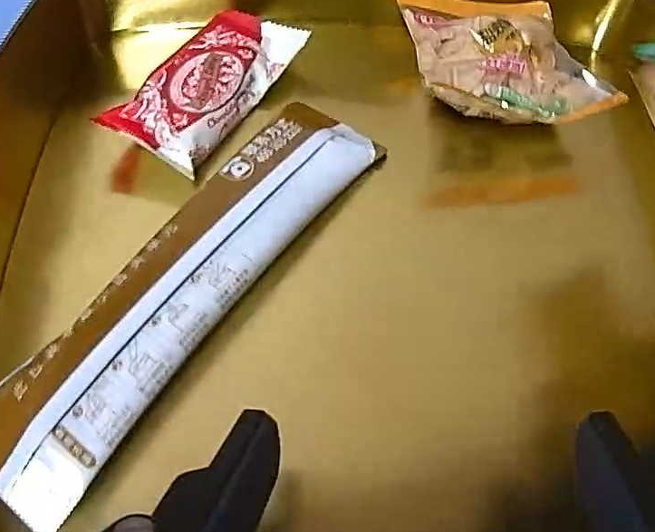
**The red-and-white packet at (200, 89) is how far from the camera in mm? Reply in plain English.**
205 millimetres, roughly.

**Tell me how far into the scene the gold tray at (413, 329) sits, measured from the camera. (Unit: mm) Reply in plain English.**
Its depth is about 171 millimetres.

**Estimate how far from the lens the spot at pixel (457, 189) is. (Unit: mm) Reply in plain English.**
The spot at pixel (457, 189) sits about 202 millimetres away.

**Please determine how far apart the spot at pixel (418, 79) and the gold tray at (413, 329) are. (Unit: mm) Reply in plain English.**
Close to 122 millimetres.

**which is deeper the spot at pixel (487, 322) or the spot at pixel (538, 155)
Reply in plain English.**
The spot at pixel (538, 155) is the more distant one.

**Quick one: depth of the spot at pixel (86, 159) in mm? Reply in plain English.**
About 205 millimetres from the camera.

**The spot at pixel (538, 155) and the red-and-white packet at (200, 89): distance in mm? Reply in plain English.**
Looks like 139 millimetres.

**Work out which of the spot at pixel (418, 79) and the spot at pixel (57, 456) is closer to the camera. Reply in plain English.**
The spot at pixel (57, 456) is nearer.

